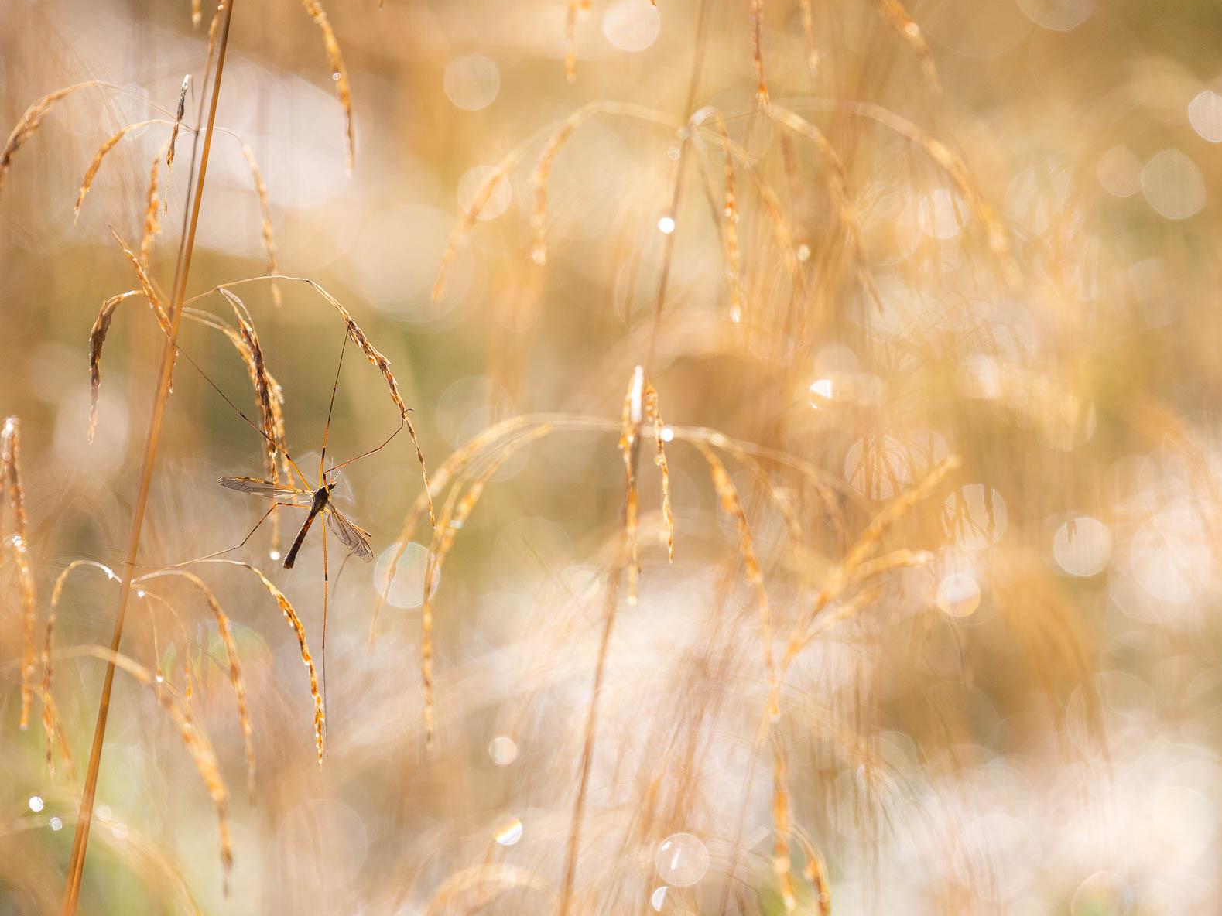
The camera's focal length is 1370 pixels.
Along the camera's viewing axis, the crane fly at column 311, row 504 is 20 cm out.
